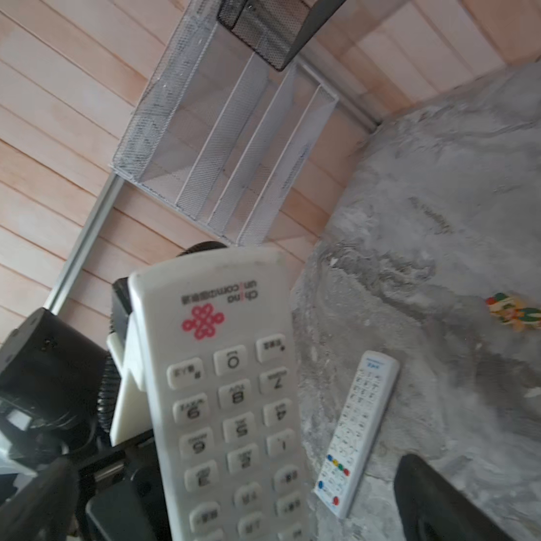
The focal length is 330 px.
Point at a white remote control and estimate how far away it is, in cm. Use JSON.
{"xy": [210, 300], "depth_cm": 9.2}
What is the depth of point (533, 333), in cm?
29.5
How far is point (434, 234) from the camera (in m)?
0.45
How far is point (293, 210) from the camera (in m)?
0.78
